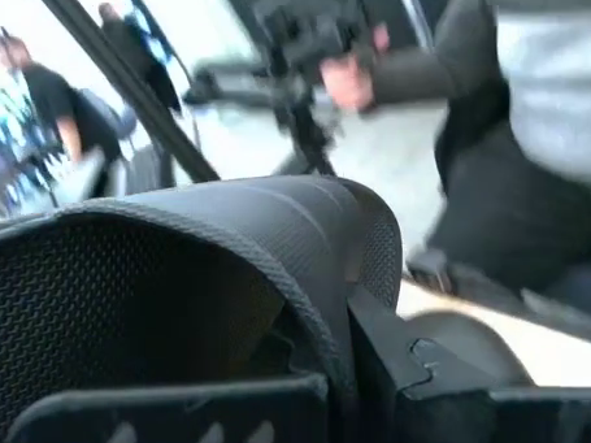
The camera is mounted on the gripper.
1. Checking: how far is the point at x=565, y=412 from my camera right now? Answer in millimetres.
About 35 mm from the camera.
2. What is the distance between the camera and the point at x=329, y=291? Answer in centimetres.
Around 8.4 cm.
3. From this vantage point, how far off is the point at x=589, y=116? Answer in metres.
About 0.651 m from the camera.
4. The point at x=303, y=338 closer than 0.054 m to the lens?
No.
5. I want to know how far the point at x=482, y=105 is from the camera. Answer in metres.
Close to 0.914 m.
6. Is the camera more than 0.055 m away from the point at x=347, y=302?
Yes.
